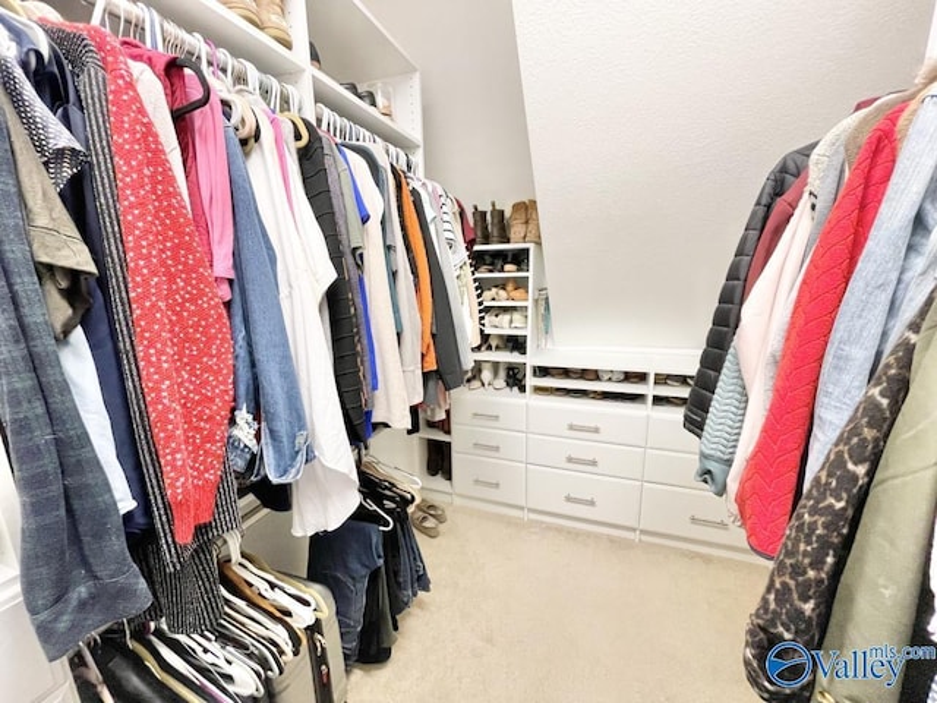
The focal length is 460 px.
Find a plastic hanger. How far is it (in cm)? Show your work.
Position in the image: (202, 84)
Opposite edges: (192, 60), (192, 112)
Size in pixels = 112 - 60 = 52 px
Real size ≈ 8.4 cm
Depth = focal length * real size / size in pixels = 460 * 8.4 / 52 = 74.3 cm
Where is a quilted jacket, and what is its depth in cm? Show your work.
Position in the image: (737, 289)
Opposite edges: (687, 426), (792, 151)
Size in pixels = sqrt((792 - 687)^2 + (426 - 151)^2) = 294 px
Real size ≈ 67.1 cm
Depth = focal length * real size / size in pixels = 460 * 67.1 / 294 = 105.0 cm
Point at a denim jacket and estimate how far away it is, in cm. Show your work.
Position in the image: (262, 349)
Opposite edges: (227, 126), (277, 481)
Size in pixels = sqrt((277 - 227)^2 + (481 - 126)^2) = 359 px
Real size ≈ 64.1 cm
Depth = focal length * real size / size in pixels = 460 * 64.1 / 359 = 82.1 cm
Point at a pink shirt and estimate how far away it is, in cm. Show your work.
Position in the image: (214, 185)
Opposite edges: (191, 73), (226, 299)
Size in pixels = sqrt((226 - 191)^2 + (299 - 73)^2) = 229 px
Real size ≈ 39.2 cm
Depth = focal length * real size / size in pixels = 460 * 39.2 / 229 = 78.7 cm
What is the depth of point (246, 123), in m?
0.880
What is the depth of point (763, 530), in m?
0.783
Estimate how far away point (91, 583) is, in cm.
62.1
